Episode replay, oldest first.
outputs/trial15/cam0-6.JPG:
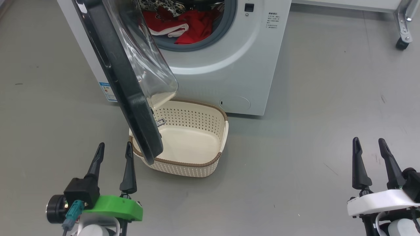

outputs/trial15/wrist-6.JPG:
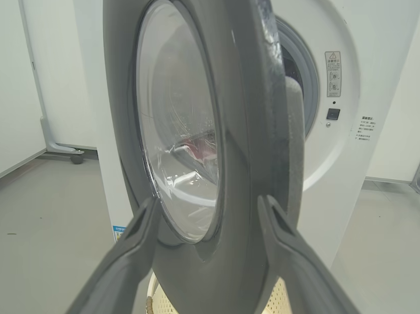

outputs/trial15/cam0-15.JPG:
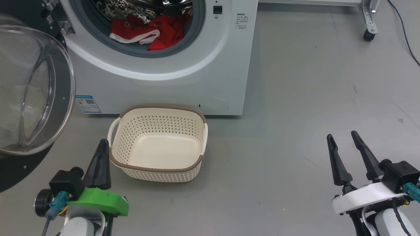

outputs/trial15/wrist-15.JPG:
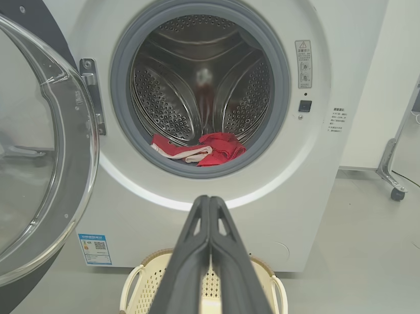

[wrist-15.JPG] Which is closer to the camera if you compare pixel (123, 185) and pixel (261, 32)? pixel (261, 32)
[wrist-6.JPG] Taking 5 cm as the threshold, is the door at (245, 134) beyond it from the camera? Yes.
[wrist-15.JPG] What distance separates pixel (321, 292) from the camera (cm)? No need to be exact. 63
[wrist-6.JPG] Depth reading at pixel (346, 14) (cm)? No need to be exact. 41
